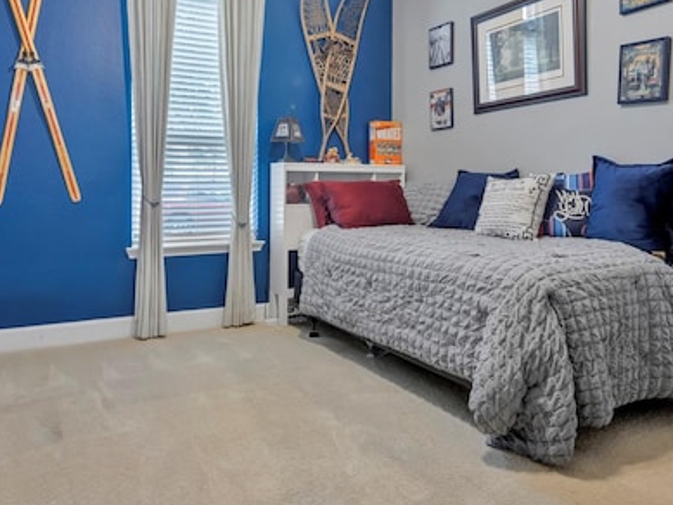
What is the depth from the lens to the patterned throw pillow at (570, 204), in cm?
258.4
